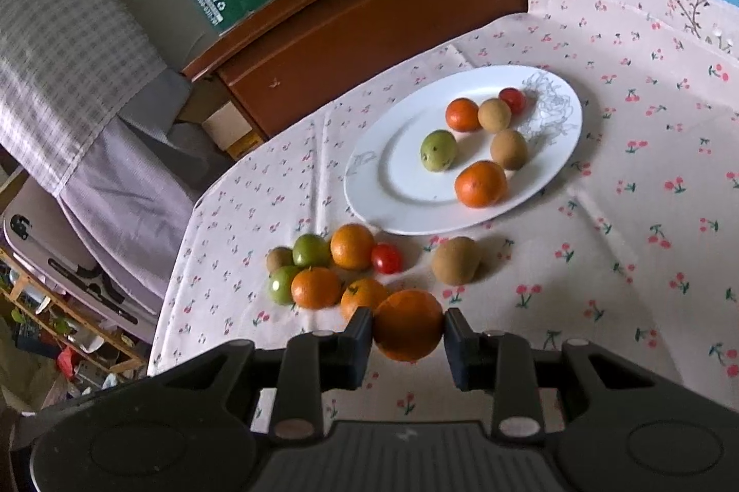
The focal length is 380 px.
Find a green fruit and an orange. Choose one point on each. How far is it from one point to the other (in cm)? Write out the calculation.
Green fruit: at (438, 151), depth ≈ 27.8 cm
Orange: at (406, 327), depth ≈ 13.4 cm
Gap in the image plane ≈ 9.5 cm
Depth gap = 27.8 − 13.4 = 14.4 cm
Straight-line distance = √(gap in the image plane² + depth gap²) = √(9.5² + 14.4²) = 17.3 cm
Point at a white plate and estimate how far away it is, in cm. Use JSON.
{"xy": [392, 193], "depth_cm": 29.9}
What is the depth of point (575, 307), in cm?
17.6
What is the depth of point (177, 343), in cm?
31.7
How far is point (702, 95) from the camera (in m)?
0.21
